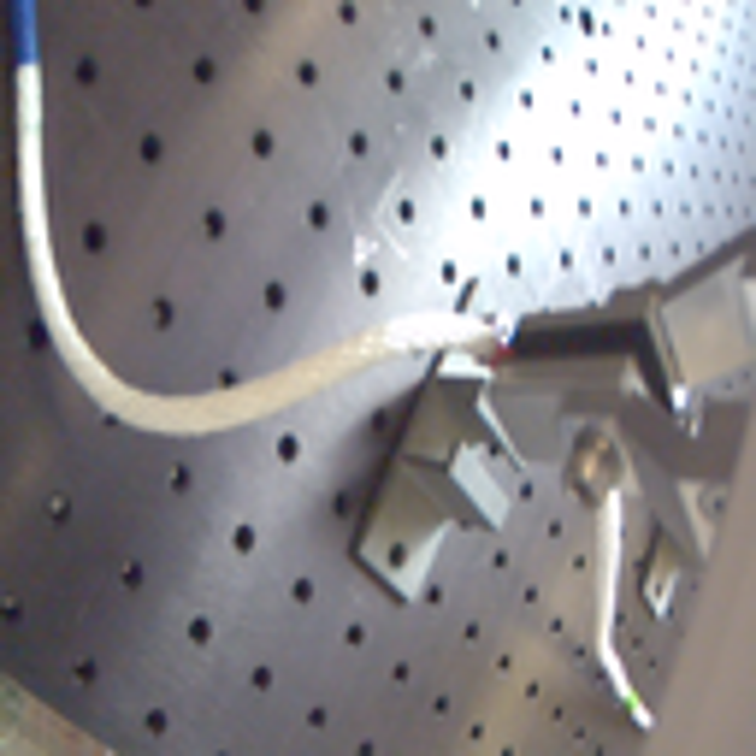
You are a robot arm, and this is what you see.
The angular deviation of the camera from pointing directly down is 35°.
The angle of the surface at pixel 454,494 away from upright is 1°.
